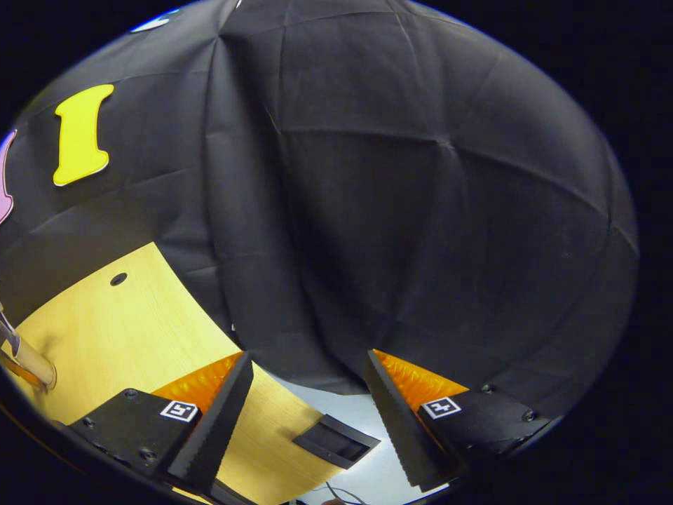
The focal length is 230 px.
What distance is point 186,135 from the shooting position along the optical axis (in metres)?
0.44

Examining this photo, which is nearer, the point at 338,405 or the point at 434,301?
the point at 434,301

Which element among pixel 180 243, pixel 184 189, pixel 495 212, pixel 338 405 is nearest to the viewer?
pixel 495 212

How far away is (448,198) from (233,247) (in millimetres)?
578

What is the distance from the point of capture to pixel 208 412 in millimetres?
59

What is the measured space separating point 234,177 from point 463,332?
0.66 meters

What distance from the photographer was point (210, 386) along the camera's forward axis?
0.268 feet

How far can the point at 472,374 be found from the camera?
0.38 m

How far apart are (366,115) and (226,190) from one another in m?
0.42

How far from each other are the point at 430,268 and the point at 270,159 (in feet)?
1.43

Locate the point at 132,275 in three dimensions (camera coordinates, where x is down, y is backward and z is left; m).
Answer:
(0.061, -0.374, 0.487)

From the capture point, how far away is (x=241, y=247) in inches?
24.45

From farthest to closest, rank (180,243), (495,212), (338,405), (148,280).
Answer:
(338,405) → (180,243) → (148,280) → (495,212)

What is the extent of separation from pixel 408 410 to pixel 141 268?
61.3 cm

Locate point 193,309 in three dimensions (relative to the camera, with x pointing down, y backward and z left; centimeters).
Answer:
(11.3, -32.2, 24.4)

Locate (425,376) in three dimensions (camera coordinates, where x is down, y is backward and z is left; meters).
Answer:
(0.075, -0.099, -0.051)

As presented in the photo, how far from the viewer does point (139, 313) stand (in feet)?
0.93

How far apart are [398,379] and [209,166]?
2.088 ft

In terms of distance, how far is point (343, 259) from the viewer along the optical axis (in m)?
0.50

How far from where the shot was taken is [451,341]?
0.39 meters

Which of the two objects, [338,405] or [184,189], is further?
[338,405]

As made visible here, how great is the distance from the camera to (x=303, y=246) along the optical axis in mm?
584

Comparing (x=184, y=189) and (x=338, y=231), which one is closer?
(x=338, y=231)
